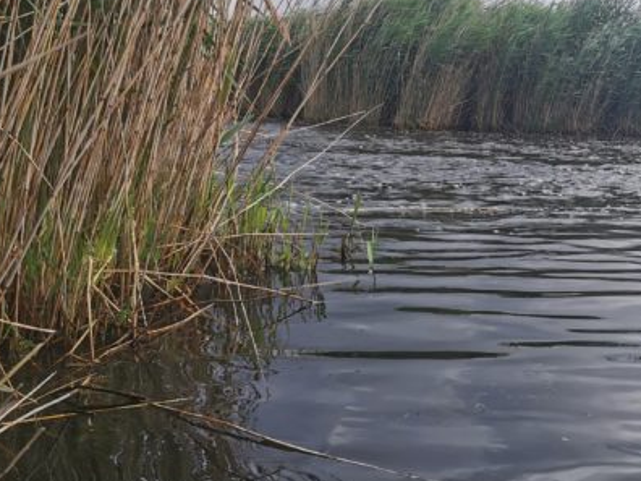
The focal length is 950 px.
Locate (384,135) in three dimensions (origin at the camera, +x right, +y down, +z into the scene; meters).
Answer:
(0.90, -1.48, 13.22)

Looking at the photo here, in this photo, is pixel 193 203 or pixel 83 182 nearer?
pixel 83 182

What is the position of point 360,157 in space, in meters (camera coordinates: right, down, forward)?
(0.41, -0.85, 9.67)

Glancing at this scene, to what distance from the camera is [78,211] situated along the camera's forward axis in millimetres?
3094

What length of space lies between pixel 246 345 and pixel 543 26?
43.5 ft

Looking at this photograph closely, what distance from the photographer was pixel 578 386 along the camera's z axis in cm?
285

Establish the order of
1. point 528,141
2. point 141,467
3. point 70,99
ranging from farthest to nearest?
1. point 528,141
2. point 70,99
3. point 141,467

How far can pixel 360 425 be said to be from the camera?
2.54 metres

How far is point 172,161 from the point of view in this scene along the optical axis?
368 cm

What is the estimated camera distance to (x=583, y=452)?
2.36 metres

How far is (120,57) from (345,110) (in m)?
12.3

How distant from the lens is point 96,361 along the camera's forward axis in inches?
117

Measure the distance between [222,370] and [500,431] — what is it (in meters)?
0.93

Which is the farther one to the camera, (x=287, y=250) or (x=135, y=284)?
(x=287, y=250)

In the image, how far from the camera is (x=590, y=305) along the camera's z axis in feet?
12.7

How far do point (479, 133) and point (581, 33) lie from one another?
2.88 m

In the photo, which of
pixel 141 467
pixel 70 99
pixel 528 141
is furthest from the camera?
pixel 528 141

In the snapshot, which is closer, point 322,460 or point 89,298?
point 322,460

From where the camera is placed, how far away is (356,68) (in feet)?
47.8

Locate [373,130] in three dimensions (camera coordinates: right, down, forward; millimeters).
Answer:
(791, -1654, 14166)

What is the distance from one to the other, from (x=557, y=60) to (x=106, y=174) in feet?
44.0

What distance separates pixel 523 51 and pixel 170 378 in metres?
13.7

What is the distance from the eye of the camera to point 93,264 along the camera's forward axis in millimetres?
3164
